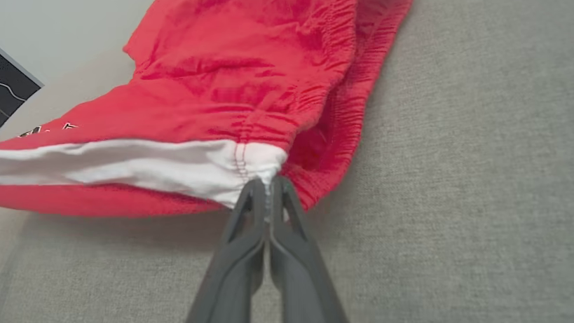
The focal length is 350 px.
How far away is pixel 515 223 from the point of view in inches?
5.27

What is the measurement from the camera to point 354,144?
17.8 centimetres

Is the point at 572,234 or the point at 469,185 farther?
the point at 469,185

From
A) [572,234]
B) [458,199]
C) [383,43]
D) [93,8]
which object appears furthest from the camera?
[93,8]

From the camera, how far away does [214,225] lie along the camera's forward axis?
19.8 centimetres

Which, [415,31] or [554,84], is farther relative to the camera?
[415,31]

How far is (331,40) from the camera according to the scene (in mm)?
205

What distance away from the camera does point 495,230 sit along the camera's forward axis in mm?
135

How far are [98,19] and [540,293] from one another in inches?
37.72

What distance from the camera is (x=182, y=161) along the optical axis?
158 millimetres

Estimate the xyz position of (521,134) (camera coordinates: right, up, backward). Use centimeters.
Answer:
(9.9, 1.1, -15.2)

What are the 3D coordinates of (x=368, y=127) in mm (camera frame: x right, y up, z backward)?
(43, 19, -191)

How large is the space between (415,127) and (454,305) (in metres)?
0.084

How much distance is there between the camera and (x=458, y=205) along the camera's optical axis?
0.146 metres

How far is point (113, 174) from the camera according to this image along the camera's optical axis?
0.173 meters

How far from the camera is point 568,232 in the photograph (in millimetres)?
125

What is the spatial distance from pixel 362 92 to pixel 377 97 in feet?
0.039

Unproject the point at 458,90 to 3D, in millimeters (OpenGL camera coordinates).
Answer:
(85, 35, -179)

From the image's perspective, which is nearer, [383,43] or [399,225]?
[399,225]

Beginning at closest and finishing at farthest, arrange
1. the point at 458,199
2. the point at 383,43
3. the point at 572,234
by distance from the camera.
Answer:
the point at 572,234
the point at 458,199
the point at 383,43

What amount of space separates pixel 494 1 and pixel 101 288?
0.295 m

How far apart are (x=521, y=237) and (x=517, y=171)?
0.028 m

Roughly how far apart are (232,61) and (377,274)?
0.164 m
